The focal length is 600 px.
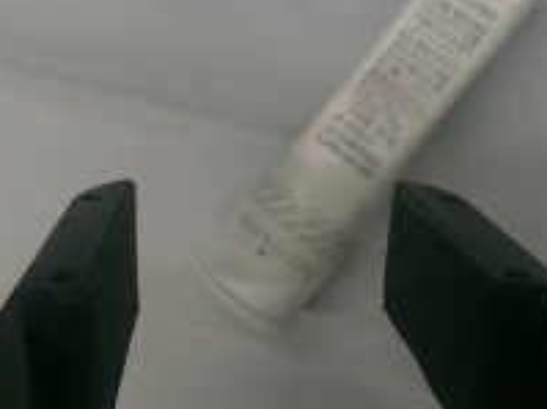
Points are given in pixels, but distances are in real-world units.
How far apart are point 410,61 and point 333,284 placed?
0.053m

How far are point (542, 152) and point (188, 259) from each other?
82 mm

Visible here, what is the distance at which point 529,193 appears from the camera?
0.434ft

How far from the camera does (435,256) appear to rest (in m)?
0.088

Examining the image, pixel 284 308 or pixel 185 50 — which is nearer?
pixel 284 308

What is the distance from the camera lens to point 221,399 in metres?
0.146

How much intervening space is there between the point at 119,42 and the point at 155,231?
50mm

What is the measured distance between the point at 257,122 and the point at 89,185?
47 millimetres

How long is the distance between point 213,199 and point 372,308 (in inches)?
1.77

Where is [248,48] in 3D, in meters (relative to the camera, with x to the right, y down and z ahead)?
(-0.006, -0.038, 0.142)

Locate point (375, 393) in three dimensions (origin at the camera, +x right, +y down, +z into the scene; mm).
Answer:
(22, 43, 140)

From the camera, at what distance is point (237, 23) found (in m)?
0.143

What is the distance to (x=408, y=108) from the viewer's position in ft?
0.376

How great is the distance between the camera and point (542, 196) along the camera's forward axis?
0.132 meters

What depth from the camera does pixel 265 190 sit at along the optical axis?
0.122 metres

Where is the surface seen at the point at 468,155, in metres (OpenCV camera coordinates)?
(0.041, -0.011, 0.134)

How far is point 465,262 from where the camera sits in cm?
8.1

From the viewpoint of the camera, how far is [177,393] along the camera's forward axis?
14.8 cm

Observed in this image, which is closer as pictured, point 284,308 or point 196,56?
point 284,308
